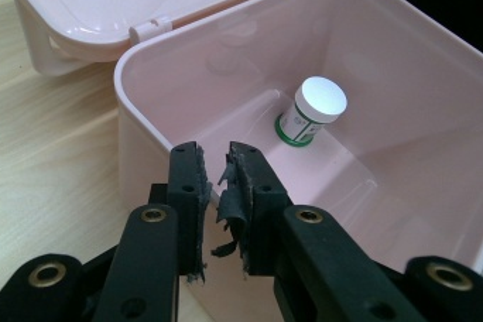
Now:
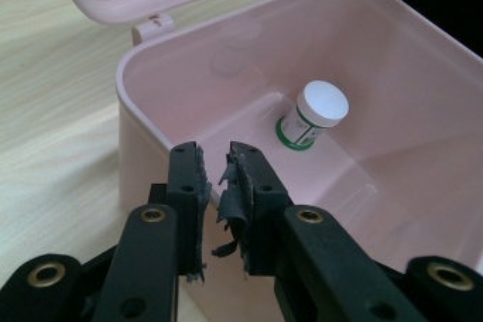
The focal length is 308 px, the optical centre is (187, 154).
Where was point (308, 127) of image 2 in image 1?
[307, 123]
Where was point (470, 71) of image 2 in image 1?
[467, 64]
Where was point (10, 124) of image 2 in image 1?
[10, 127]
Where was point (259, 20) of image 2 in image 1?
[255, 17]
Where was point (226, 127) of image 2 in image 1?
[225, 125]
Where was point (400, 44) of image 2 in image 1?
[397, 39]
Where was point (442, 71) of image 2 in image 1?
[439, 65]
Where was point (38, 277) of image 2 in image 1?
on the gripper
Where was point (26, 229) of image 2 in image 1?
[27, 230]
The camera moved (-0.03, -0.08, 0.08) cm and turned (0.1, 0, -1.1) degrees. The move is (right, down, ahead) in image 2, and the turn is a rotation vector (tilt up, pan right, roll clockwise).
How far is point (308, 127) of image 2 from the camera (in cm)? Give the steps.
In image 1: (307, 123)
Lens distortion: small
Corrected for the turn = (307, 123) rotated by (-0.1, 0, 1.1) degrees = (308, 126)
Shift in y = 126 - 127 = -1 px, too small to triangulate
Depth by eye ≈ 25.9 cm
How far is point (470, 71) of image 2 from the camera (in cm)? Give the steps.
In image 1: (467, 64)
Lens distortion: small
Corrected for the turn = (467, 64) rotated by (-0.1, 0, 1.1) degrees = (469, 70)
Shift in x = 469 - 470 = -1 px, too small to triangulate
Depth by eye ≈ 20.1 cm
